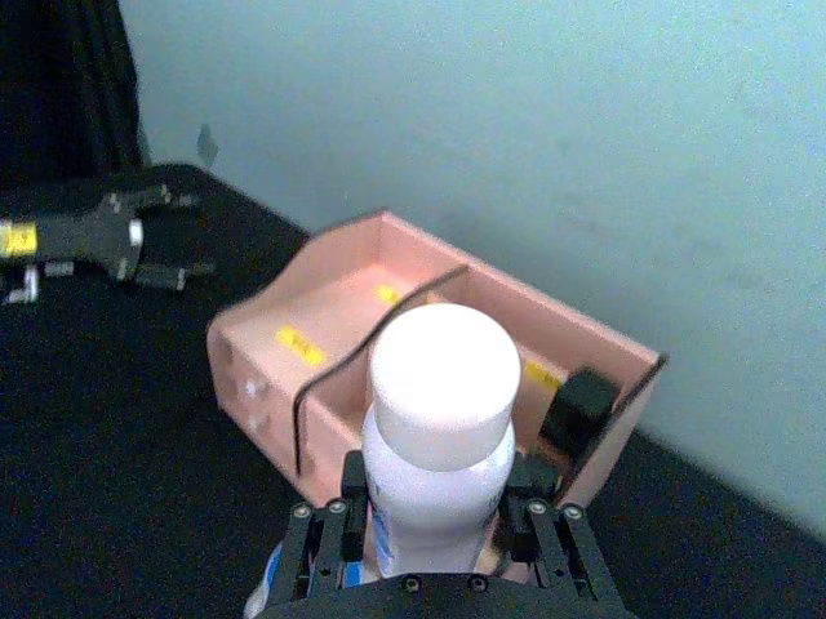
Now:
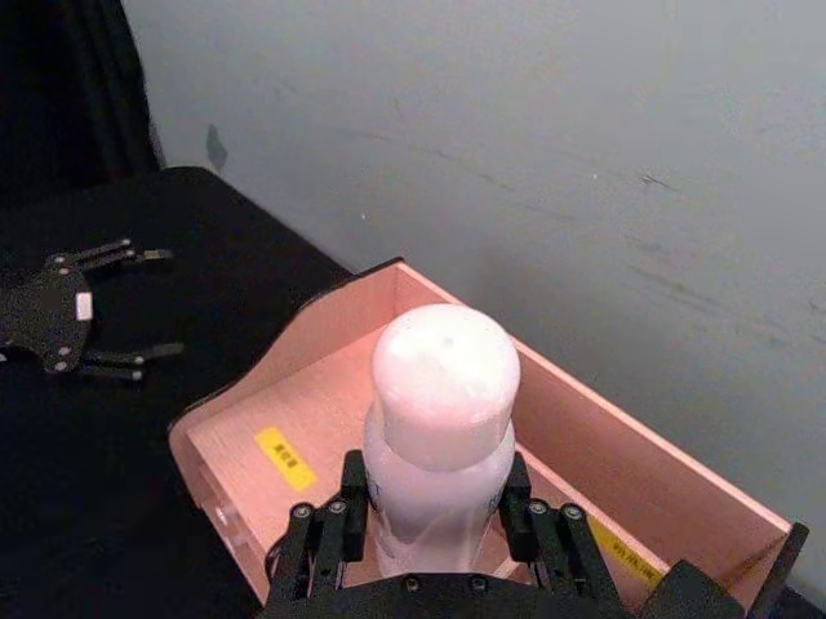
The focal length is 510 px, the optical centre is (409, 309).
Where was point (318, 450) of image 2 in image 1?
[325, 343]
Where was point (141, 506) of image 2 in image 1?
[171, 406]
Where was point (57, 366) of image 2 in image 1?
[118, 276]
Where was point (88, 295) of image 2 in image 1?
[139, 225]
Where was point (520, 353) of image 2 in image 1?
[477, 270]
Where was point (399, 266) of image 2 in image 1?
[383, 218]
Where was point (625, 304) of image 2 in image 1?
[554, 245]
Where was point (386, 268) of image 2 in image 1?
[373, 219]
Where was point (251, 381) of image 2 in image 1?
[269, 296]
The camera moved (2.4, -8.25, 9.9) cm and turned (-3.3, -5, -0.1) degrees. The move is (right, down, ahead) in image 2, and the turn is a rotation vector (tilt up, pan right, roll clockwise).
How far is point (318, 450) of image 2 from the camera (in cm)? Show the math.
In image 1: (325, 343)
Lens distortion: small
Corrected for the turn = (325, 343) rotated by (3.3, 5, 0.1) degrees = (370, 313)
Shift in y = 313 - 450 = -137 px
Pixels from centre = 313 - 309 = 4 px
Depth = (focal length * move down - pixels from centre * move ahead) / shift = (510 * (-8.25) - 4 * 9.9) / (-137) = (-4207.5 - 39.6) / (-137) = -4247.1 / (-137) = 31.0 cm
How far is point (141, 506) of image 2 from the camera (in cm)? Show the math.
In image 1: (171, 406)
Lens distortion: small
Corrected for the turn = (171, 406) rotated by (3.3, 5, 0.1) degrees = (225, 373)
Shift in y = 373 - 506 = -133 px
Pixels from centre = 373 - 309 = 64 px
Depth = (focal length * move down - pixels from centre * move ahead) / shift = (510 * (-8.25) - 64 * 9.9) / (-133) = (-4207.5 - 633.6) / (-133) = -4841.1 / (-133) = 36.4 cm
